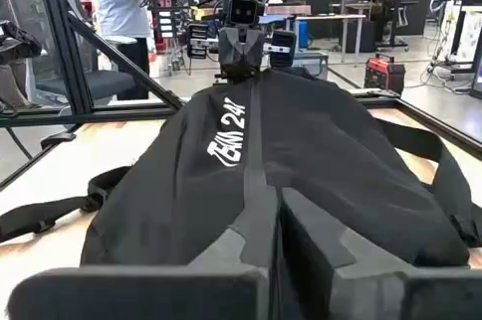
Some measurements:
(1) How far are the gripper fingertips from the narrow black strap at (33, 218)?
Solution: About 36.9 cm
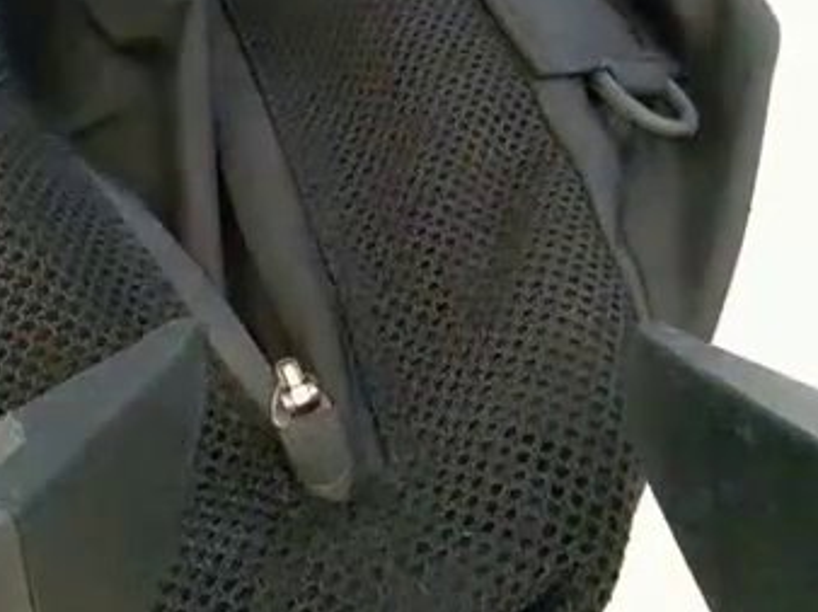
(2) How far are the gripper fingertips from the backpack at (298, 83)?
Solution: About 8.4 cm
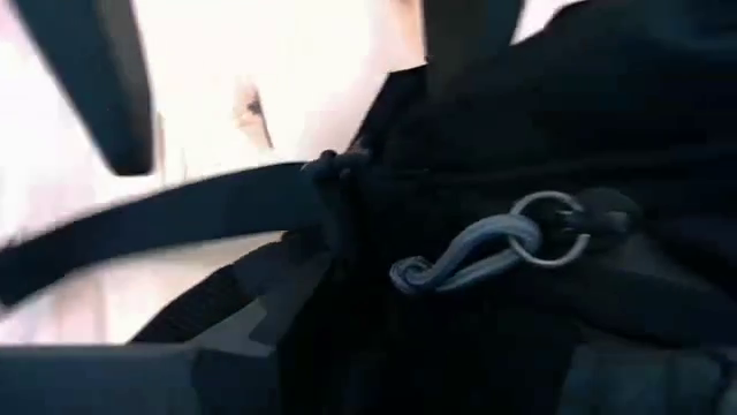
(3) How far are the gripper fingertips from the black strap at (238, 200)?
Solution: About 7.0 cm
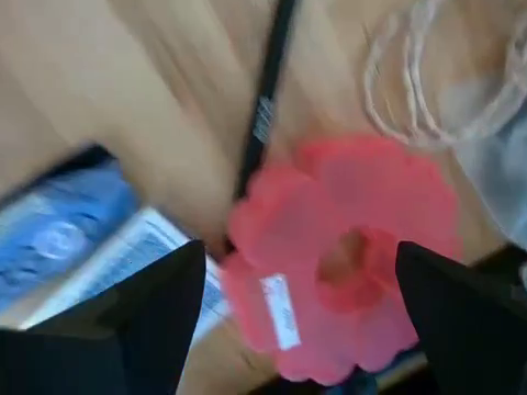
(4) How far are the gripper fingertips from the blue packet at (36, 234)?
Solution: About 12.5 cm
